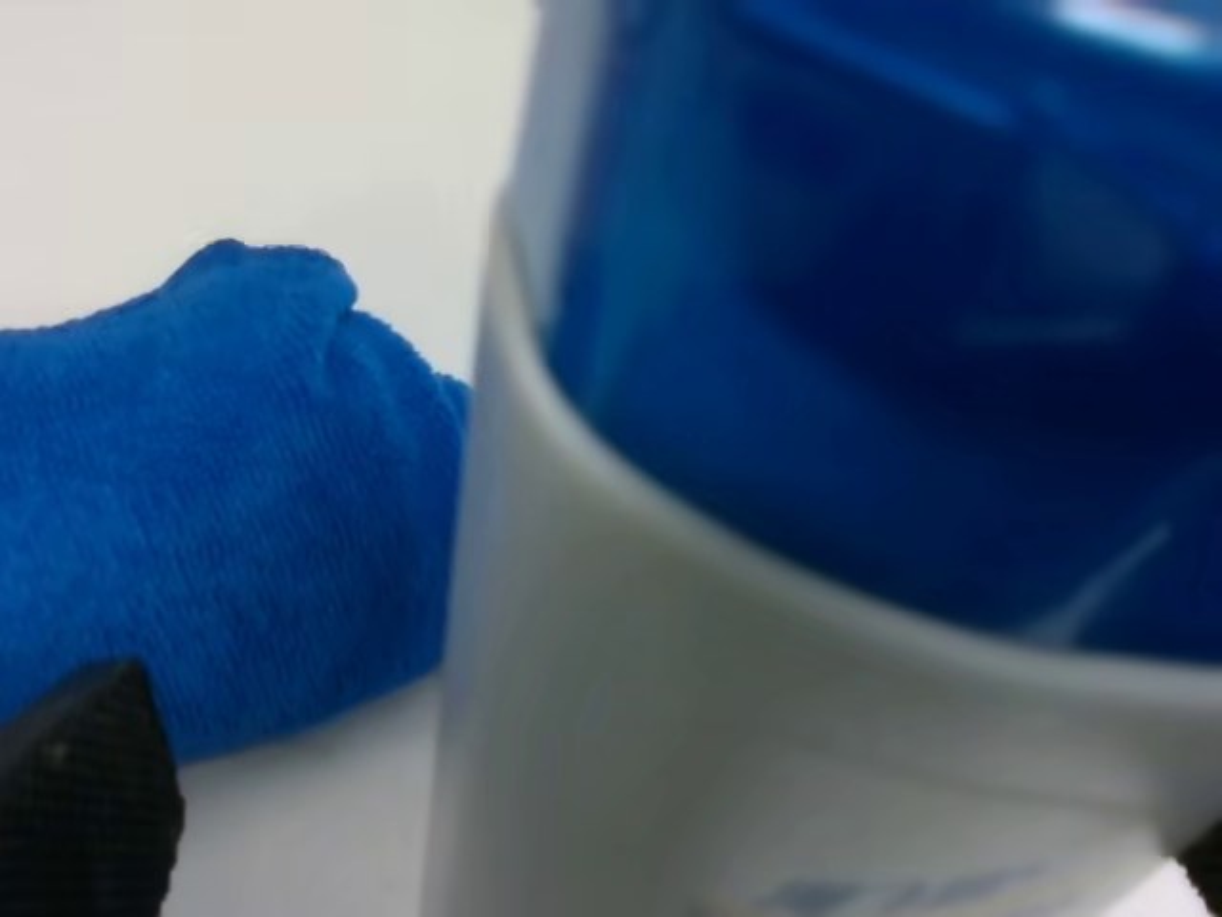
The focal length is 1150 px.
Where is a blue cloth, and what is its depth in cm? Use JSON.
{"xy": [231, 463], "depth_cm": 14.3}
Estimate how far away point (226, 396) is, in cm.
14.5
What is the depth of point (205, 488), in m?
0.142
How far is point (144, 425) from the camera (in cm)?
14.2
